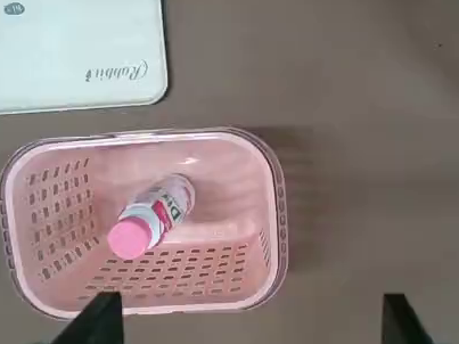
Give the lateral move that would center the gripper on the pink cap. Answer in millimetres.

143 left

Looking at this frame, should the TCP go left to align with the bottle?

yep

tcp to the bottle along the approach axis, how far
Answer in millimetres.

323

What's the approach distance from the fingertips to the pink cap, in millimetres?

268

